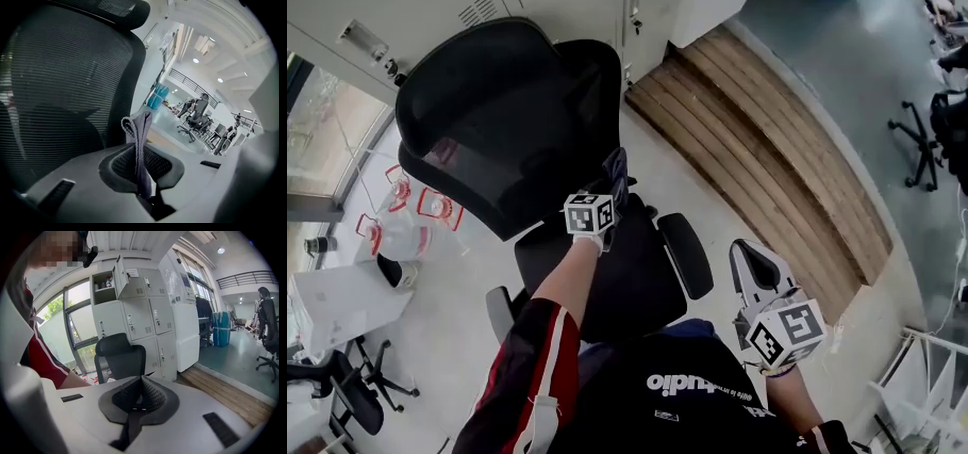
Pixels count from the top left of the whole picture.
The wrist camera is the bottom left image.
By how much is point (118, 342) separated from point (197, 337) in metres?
1.200

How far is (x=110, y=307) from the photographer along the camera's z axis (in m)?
0.593

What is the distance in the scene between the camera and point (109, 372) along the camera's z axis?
0.589 metres

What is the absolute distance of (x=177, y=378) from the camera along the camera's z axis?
1057 mm

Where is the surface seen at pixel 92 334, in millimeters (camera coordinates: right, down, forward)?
(-1058, -198, 1288)

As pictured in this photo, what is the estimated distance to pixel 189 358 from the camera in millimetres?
939

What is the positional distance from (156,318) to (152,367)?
24.61 inches

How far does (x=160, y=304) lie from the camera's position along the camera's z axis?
2.373ft

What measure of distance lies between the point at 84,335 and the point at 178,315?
184.1cm

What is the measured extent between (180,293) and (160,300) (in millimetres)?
1130

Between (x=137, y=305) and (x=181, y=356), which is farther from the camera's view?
(x=181, y=356)

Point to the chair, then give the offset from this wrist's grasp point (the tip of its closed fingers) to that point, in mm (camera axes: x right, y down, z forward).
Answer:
(119, 357), offset (-179, 71, 464)

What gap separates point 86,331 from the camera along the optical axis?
122.3 cm

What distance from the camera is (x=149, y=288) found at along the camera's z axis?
659 mm

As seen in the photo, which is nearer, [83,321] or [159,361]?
[159,361]

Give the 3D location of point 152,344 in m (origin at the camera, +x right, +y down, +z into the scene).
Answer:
(0.148, 0.014, 0.782)

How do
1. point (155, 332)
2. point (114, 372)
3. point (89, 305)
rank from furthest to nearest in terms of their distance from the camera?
1. point (89, 305)
2. point (155, 332)
3. point (114, 372)

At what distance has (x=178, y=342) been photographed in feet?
2.793
